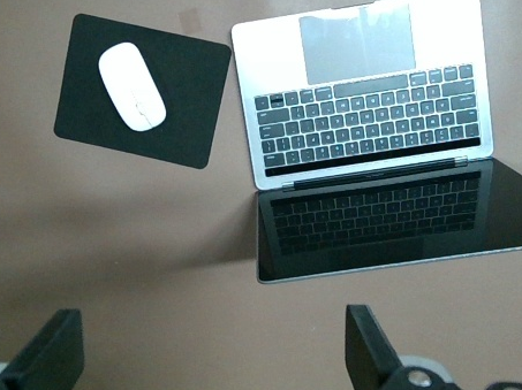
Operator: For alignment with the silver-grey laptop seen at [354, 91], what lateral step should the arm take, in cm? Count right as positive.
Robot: 15
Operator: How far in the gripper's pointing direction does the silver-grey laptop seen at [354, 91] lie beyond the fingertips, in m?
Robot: 0.40
